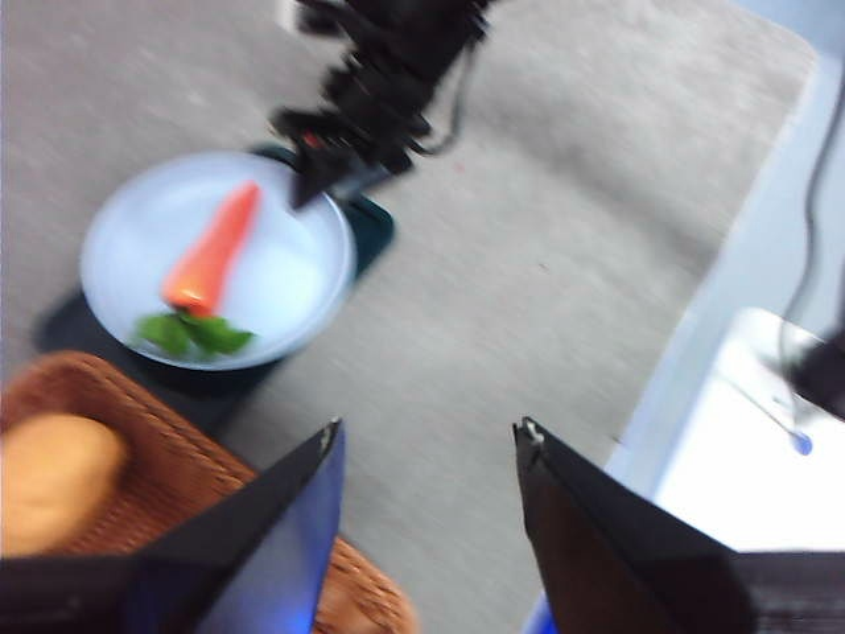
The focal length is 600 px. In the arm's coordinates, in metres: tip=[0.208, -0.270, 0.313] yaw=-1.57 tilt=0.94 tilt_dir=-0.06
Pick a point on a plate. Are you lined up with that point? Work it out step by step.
Plate: at (284, 283)
Going straight down, the gripper lands at: (402, 607)
Offset right in the picture ~ -0.102 m
Offset up in the picture ~ 0.247 m
Picture right, in the arm's axes = (cos(yaw), sin(yaw)) = (cos(-1.57), sin(-1.57)) = (0.001, -1.000)
Picture up, in the arm's axes = (-sin(yaw), cos(yaw)) = (1.000, 0.001)
Move = offset right * picture right + offset up * picture up = -0.102 * (0.001, -1.000) + 0.247 * (1.000, 0.001) = (0.247, 0.102) m
New position = tip + move = (0.208, -0.270) + (0.247, 0.102) = (0.455, -0.168) m
Length of the move = sqrt(0.247**2 + 0.102**2) = 0.267 m
Lined up (within 0.02 m)? 0.267 >= 0.02, so no
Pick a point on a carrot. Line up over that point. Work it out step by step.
Carrot: at (213, 250)
Going straight down, the gripper lands at: (402, 607)
Offset right in the picture ~ -0.157 m
Offset up in the picture ~ 0.262 m
Picture right, in the arm's axes = (cos(yaw), sin(yaw)) = (cos(-1.57), sin(-1.57)) = (0.001, -1.000)
Picture up, in the arm's axes = (-sin(yaw), cos(yaw)) = (1.000, 0.001)
Move = offset right * picture right + offset up * picture up = -0.157 * (0.001, -1.000) + 0.262 * (1.000, 0.001) = (0.262, 0.157) m
New position = tip + move = (0.208, -0.270) + (0.262, 0.157) = (0.470, -0.113) m
Length of the move = sqrt(0.262**2 + 0.157**2) = 0.305 m
Lined up before the move (within 0.02 m)? 0.305 >= 0.02, so no
